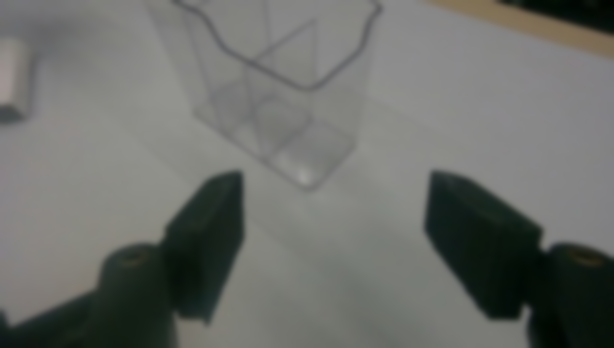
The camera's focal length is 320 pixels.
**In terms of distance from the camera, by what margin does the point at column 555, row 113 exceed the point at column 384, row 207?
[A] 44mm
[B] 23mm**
[A] 44mm

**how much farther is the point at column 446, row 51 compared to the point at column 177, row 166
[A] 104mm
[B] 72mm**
[B] 72mm

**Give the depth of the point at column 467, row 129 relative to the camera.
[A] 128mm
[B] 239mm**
[B] 239mm

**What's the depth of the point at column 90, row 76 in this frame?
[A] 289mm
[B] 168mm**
[A] 289mm

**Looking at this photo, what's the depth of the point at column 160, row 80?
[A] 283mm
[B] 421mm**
[A] 283mm

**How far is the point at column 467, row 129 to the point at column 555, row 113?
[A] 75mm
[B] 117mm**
[A] 75mm

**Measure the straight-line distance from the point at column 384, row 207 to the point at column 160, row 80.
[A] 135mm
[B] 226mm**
[B] 226mm

